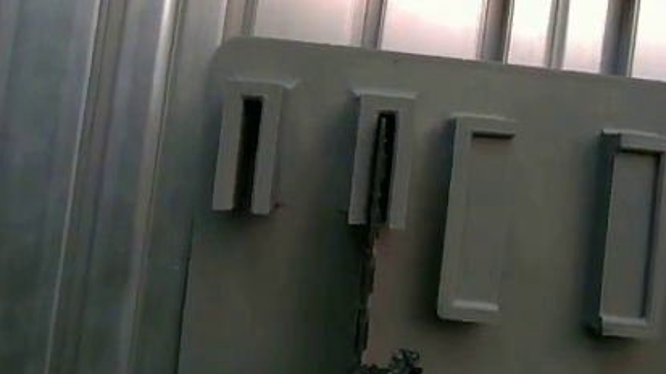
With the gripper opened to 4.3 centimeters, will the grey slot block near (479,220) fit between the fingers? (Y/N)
Y
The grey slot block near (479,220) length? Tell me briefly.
around 5.9 centimeters
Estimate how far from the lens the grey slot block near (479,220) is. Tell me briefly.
Its depth is about 18.5 centimeters.
